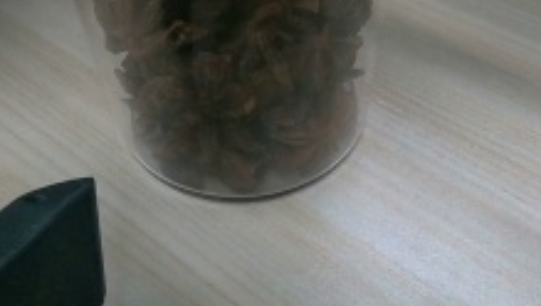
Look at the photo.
1. Tell me the distance from the camera to the spice jar at [235, 28]. (in inches)
(Use 'can't see it' if it's out of view.)
Depth: 3.6 in.
2. Determine whether the surface at [1, 95] is located at a distance greater than 2.5 in from the camera.
yes
3. At what distance from the camera does the surface at [339, 169] appear? (in inches)
Around 5.2 in.
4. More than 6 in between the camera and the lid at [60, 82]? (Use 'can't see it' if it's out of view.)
can't see it
5. Straight-line distance, the surface at [475, 173] to the table at [512, 117]? (in inches)
(Use 'can't see it' if it's out of view.)
My estimate is 0.9 in.
